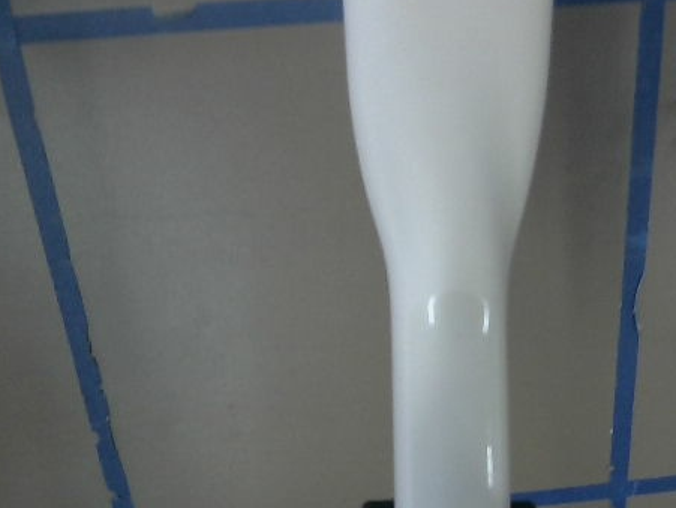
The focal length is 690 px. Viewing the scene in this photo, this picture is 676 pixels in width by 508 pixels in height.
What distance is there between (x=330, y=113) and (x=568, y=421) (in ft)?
0.61

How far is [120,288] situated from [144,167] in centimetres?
5.4

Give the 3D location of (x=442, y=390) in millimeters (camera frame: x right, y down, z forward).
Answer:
(19, 25, 122)

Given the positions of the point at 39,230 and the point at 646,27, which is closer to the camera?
the point at 646,27

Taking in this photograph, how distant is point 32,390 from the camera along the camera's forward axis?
0.32m

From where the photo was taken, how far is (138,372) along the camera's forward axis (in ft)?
1.04

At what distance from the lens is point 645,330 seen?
31.0 centimetres

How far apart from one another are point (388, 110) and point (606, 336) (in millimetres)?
231

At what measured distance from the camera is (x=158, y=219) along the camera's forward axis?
11.56 inches

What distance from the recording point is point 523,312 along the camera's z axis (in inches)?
12.10

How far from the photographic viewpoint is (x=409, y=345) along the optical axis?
0.413 feet

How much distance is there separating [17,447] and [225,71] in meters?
0.20

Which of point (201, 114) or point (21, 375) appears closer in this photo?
point (201, 114)

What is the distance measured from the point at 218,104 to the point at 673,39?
182 millimetres

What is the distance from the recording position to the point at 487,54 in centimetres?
11.6

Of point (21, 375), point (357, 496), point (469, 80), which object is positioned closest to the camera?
point (469, 80)

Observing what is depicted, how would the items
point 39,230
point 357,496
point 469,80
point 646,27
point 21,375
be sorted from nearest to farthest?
point 469,80, point 646,27, point 39,230, point 21,375, point 357,496

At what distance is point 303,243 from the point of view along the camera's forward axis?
0.975 feet

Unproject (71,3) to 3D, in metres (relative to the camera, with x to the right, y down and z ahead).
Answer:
(-0.097, -0.091, 0.267)

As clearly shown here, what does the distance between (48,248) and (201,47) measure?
10.5 cm

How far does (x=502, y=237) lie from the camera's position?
0.12 meters

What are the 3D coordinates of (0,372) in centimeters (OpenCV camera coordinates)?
(-14.7, 5.2, 31.6)

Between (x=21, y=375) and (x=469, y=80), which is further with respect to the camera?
(x=21, y=375)
